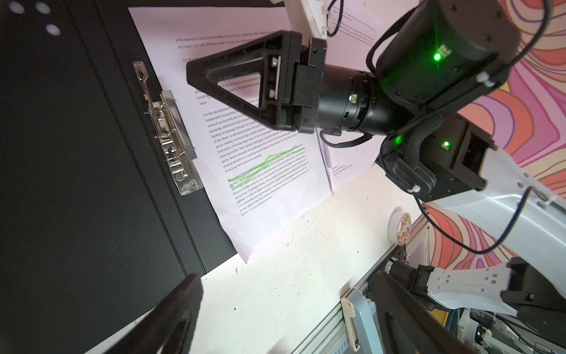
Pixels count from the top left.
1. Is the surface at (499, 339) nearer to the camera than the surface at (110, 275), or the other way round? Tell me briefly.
The surface at (110, 275) is nearer the lens.
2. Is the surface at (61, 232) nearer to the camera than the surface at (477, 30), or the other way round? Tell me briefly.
The surface at (477, 30) is nearer the lens.
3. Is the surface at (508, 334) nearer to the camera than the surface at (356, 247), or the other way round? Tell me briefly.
The surface at (356, 247) is nearer the lens.
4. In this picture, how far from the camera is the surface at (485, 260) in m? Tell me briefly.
0.639 m, roughly.
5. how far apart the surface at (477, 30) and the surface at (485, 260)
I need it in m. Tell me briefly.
Roughly 0.816 m in a straight line.
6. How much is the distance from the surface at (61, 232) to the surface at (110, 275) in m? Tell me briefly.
Best guess: 0.059 m.
